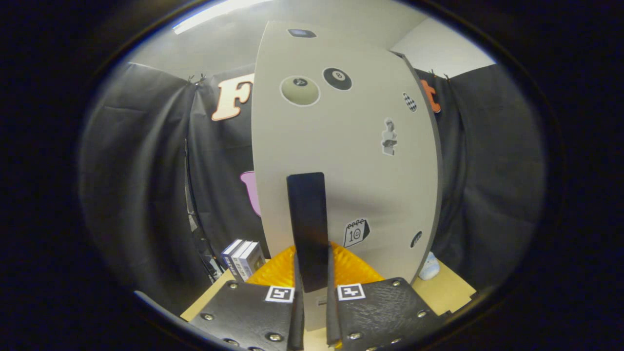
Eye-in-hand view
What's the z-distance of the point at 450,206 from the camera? around 26.5 in
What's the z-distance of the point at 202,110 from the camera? around 25.9 in
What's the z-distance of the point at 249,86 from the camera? around 24.8 in
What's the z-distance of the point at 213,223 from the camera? around 28.5 in
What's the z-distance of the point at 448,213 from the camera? around 26.9 in
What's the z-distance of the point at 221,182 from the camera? around 27.7 in
